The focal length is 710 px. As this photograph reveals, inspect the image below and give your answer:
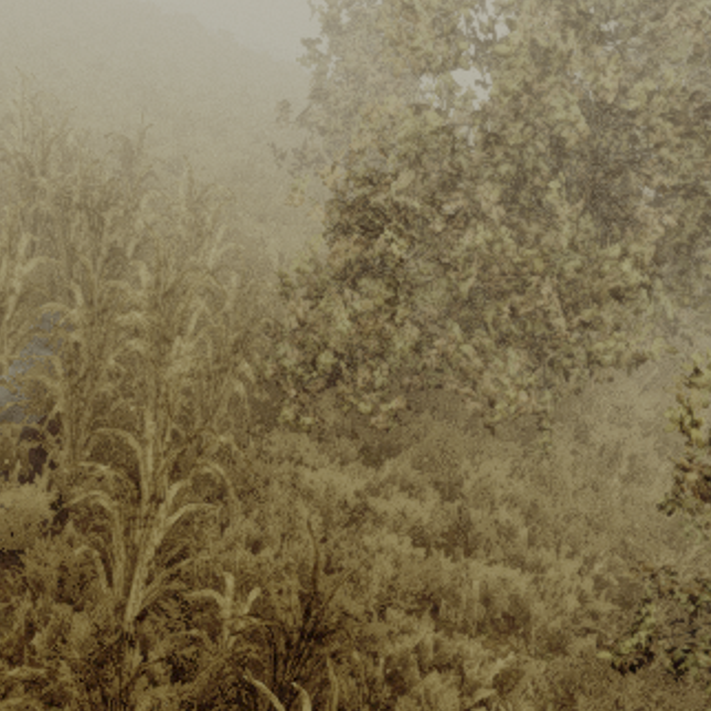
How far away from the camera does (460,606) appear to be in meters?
5.99

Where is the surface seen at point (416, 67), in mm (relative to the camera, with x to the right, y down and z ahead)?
(546, -2685, 6394)

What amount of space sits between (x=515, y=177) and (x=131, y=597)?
16.0 feet

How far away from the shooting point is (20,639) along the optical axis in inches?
185

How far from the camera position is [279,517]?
19.4ft

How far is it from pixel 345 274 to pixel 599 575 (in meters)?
3.35

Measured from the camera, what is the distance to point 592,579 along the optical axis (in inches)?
259

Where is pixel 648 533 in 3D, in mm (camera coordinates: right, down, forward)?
(2422, 1441, 6891)

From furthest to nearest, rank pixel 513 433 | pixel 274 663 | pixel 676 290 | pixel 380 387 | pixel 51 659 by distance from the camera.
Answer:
pixel 513 433 > pixel 676 290 > pixel 380 387 > pixel 51 659 > pixel 274 663

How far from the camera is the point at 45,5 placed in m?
19.8

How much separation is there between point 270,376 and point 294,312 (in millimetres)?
978

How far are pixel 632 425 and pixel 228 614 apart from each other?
551cm

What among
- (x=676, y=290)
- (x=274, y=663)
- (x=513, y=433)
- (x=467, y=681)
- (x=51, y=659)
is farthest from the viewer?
(x=513, y=433)

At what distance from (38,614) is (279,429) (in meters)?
2.74

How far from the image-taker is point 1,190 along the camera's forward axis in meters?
8.60

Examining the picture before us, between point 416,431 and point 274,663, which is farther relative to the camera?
point 416,431

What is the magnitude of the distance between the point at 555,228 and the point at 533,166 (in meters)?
0.65

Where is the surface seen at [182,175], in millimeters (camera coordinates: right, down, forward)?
(-2852, -2972, 11004)

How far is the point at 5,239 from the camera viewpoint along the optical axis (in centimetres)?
555

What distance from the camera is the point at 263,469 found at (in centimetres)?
620

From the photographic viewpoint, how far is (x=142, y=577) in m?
4.58

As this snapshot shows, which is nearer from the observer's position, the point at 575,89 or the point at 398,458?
the point at 575,89

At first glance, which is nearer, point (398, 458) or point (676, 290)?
point (398, 458)
